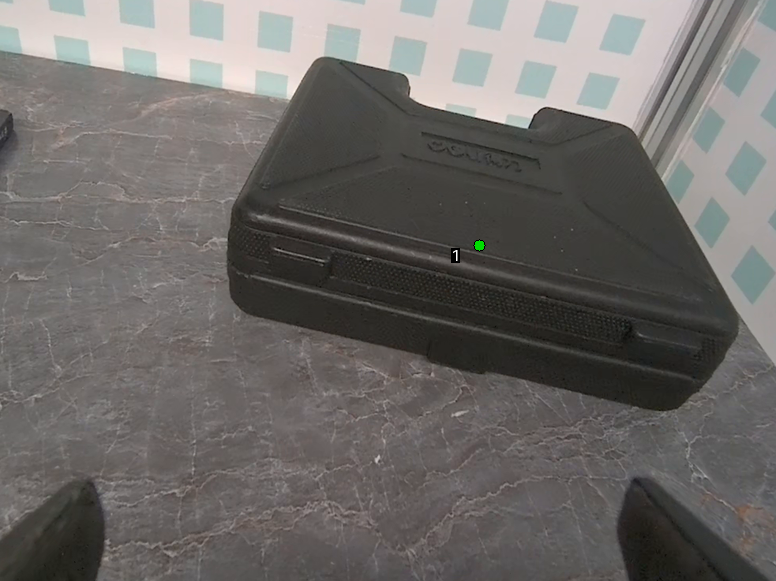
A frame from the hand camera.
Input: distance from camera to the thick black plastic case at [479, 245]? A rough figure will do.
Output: 9 inches or so.
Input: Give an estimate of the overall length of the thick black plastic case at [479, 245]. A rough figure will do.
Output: That's around 9 inches.
